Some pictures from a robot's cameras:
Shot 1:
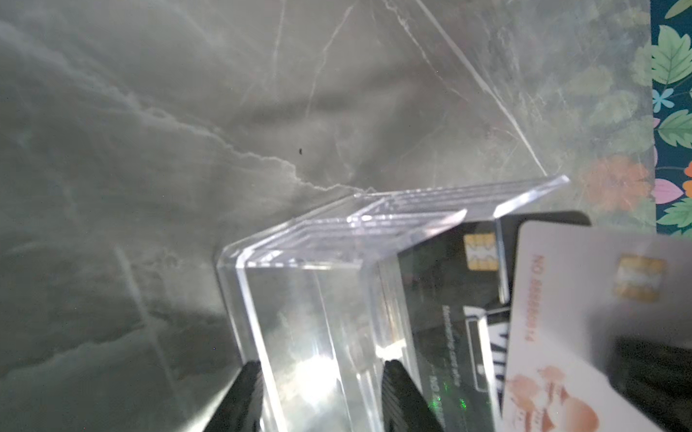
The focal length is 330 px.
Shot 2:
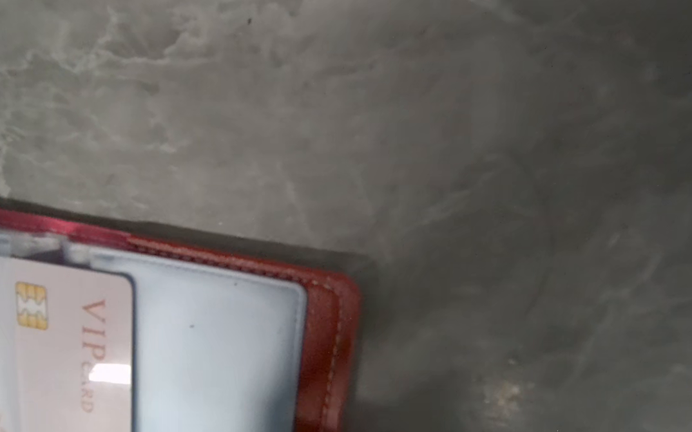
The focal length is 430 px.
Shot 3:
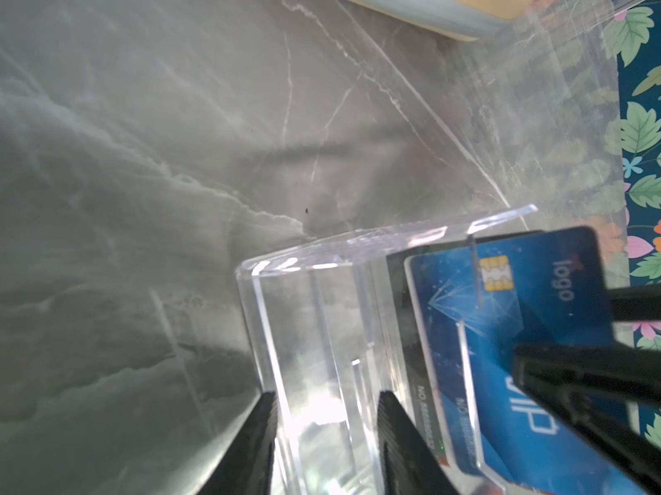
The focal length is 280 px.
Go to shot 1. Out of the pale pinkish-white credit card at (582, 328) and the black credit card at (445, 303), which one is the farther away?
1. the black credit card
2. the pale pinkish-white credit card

1

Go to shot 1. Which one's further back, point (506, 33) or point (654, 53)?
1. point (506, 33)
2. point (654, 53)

2

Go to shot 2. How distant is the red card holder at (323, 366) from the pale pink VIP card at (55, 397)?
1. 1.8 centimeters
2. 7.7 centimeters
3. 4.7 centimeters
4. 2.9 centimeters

2

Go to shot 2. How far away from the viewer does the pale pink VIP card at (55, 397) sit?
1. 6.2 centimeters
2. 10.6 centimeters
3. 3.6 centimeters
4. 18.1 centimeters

2

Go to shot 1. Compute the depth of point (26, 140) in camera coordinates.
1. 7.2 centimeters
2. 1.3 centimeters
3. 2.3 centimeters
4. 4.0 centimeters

1

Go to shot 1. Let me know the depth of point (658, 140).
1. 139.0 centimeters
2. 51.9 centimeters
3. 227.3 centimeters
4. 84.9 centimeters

2

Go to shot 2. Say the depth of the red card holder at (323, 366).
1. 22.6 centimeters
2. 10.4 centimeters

2

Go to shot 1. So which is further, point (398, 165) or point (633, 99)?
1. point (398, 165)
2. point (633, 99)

2

